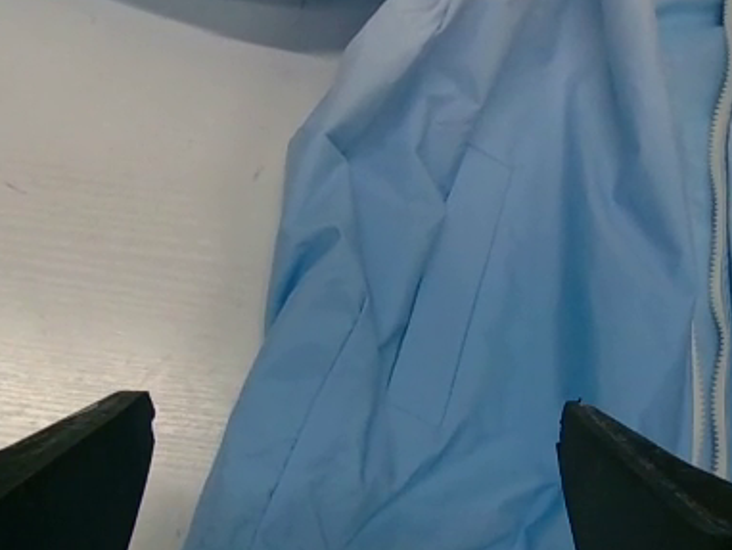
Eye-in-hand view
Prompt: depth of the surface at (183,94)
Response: Approximately 38.7 cm.

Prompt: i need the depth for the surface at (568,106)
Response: Approximately 42.2 cm.

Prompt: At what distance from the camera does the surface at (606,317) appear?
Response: Approximately 38.3 cm.

